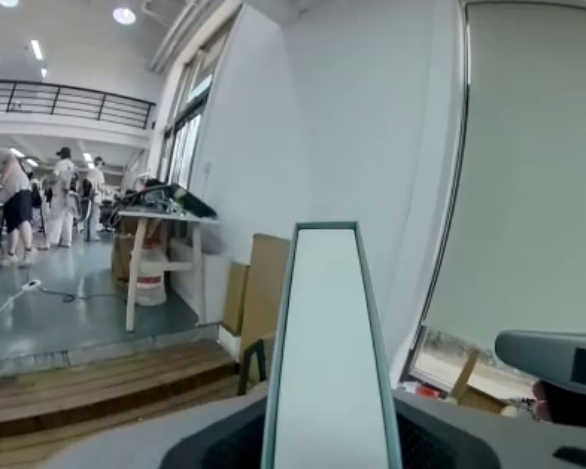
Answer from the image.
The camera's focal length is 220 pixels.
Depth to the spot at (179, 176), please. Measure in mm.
3691 mm
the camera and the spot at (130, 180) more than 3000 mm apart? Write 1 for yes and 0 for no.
1
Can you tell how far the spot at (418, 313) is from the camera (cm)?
82.1 cm
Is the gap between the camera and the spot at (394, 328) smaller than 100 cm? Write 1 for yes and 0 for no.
1
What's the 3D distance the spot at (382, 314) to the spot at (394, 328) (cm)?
7.1 cm
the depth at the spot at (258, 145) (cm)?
153.3 cm
